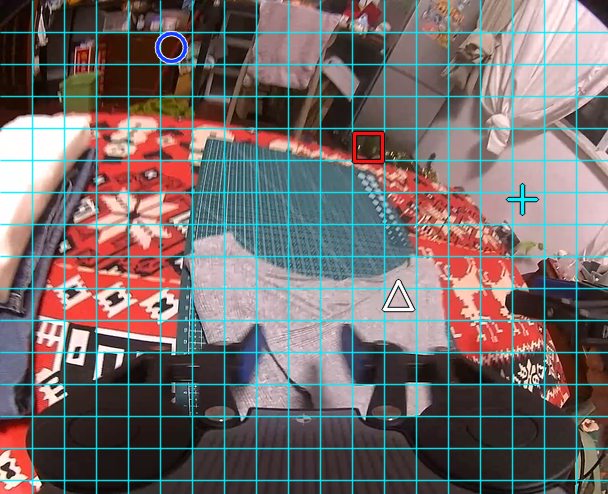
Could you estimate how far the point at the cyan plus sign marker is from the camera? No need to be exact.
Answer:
Looks like 1051 millimeters.
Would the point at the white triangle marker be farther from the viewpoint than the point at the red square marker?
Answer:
No.
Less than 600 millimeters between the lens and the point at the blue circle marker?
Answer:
No.
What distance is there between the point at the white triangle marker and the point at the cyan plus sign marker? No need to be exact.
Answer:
About 1289 millimeters apart.
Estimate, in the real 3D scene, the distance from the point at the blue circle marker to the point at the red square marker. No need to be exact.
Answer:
About 1248 millimeters apart.
